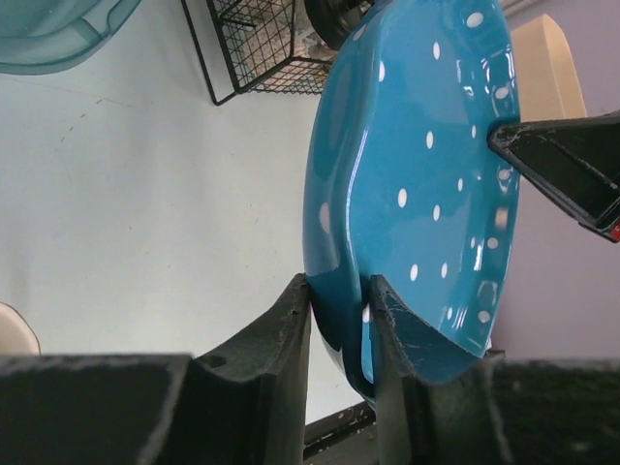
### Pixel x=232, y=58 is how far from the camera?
Depth: 42.3cm.

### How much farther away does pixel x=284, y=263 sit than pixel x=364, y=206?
Around 30.7cm deeper.

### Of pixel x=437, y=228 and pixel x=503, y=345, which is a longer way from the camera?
Pixel x=503, y=345, it's more distant.

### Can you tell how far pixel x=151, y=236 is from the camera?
Estimated at 36.4cm.

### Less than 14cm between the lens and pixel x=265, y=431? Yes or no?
Yes

